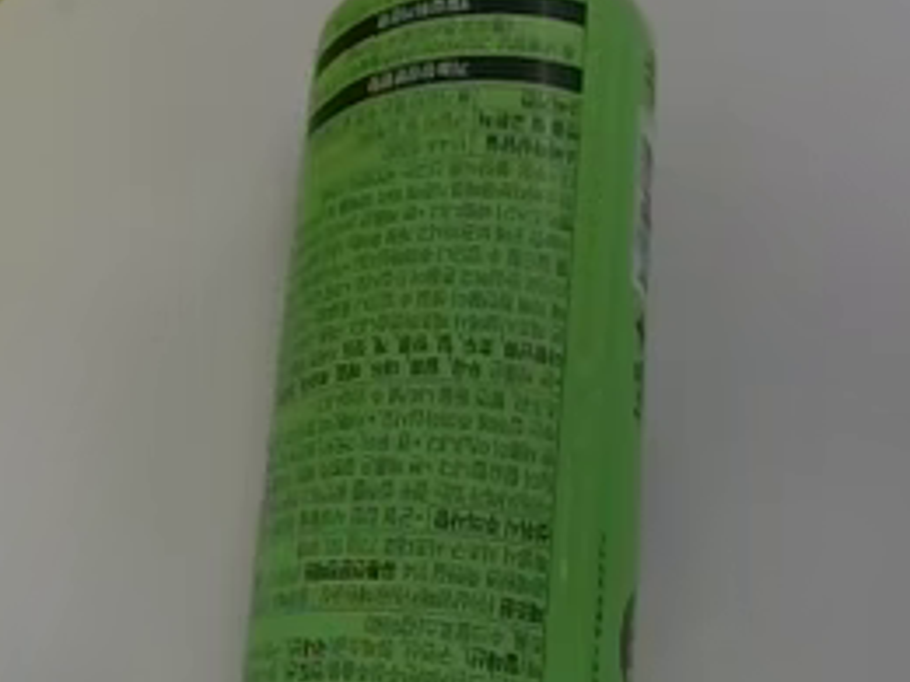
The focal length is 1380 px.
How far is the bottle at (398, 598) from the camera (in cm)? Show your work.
Actual span ≈ 5.8 cm
Endpoints: (258, 588), (632, 616)
Span in pixels = sqrt((632 - 258)^2 + (616 - 588)^2) = 375 px
Distance = focal length * actual span / span in pixels = 1380 * 5.8 / 375 = 21.3 cm
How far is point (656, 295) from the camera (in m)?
0.27
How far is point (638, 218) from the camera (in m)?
0.23
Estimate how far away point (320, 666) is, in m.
0.20
